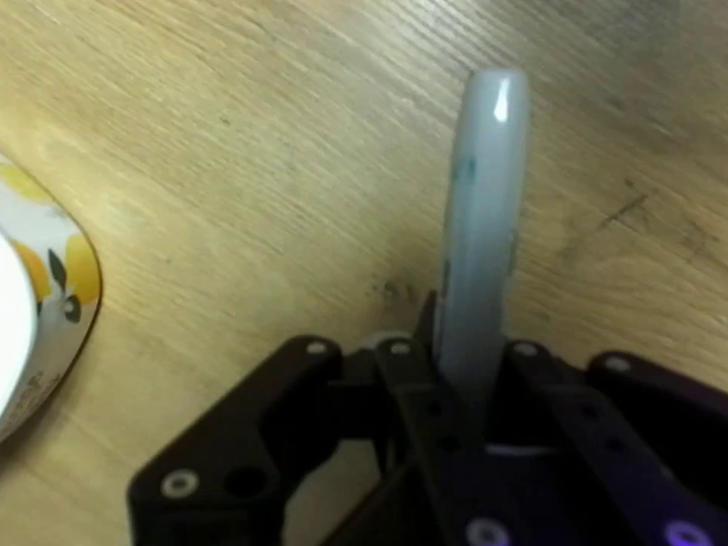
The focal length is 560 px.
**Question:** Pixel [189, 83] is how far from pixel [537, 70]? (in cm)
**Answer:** I get 15.5 cm.

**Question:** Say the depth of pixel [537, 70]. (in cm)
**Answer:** The depth is 24.3 cm.

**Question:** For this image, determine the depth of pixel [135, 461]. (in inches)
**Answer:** It's about 11.7 in away.

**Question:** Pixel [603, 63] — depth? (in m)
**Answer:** 0.240 m, roughly.

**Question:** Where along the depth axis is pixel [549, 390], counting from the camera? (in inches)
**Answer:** The depth is 4.2 in.

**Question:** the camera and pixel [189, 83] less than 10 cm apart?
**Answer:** Nope

